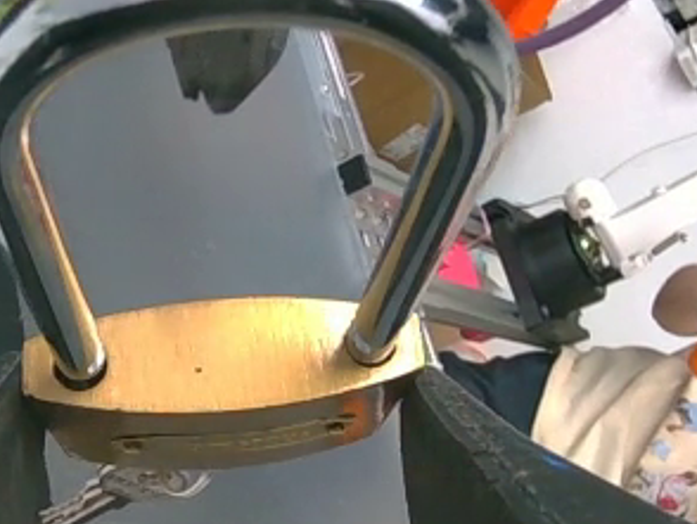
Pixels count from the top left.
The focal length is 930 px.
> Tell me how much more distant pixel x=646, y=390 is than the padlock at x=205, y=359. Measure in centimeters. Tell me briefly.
Around 88.8 cm deeper.
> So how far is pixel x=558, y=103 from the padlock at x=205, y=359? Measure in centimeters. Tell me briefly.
approx 230.1 cm
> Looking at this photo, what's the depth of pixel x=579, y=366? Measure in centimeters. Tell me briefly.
Looks like 105.0 cm.
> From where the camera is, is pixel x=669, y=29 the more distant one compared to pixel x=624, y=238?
yep
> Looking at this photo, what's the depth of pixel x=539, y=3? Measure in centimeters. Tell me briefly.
Maybe 209.8 cm.
